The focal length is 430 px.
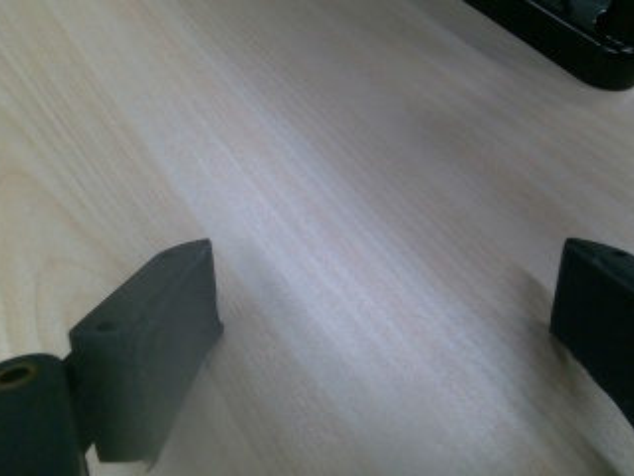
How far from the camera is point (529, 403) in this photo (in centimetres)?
9.1

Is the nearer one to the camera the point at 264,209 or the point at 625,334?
the point at 625,334

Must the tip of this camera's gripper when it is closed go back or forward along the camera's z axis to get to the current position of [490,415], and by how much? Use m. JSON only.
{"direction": "back", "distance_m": 0.021}

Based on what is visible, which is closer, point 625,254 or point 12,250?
point 625,254

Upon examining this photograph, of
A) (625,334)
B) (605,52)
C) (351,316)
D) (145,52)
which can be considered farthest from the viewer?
(145,52)

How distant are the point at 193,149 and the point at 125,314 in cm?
8.0

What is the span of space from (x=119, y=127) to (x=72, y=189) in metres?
0.03

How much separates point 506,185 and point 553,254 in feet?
0.08

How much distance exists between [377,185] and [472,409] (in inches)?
2.45

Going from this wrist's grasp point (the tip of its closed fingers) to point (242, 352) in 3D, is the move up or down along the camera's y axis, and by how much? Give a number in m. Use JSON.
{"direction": "down", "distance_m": 0.020}

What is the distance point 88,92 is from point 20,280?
0.222ft

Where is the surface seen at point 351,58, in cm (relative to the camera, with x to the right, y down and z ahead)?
(1.2, -6.1, 14.7)

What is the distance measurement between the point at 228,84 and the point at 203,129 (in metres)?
0.02

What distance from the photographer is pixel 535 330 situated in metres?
0.10

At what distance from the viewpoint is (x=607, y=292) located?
0.07 m

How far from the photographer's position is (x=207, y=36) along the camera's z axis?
0.16 m

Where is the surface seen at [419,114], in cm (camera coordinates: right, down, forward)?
(3.2, -3.9, 13.2)

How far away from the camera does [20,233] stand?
0.12 metres

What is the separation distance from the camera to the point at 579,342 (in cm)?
8.0

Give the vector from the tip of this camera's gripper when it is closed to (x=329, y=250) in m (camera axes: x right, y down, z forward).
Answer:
(-0.013, -0.003, 0.001)

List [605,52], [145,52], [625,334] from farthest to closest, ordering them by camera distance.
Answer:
1. [145,52]
2. [605,52]
3. [625,334]

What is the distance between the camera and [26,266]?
0.12 meters

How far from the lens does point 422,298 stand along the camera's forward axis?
10.4 centimetres

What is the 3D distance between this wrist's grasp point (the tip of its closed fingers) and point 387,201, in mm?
18

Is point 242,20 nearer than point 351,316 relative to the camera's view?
No

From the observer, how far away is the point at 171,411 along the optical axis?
0.229 ft

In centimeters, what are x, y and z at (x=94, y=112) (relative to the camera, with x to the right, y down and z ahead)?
(-7.1, -4.0, 14.2)
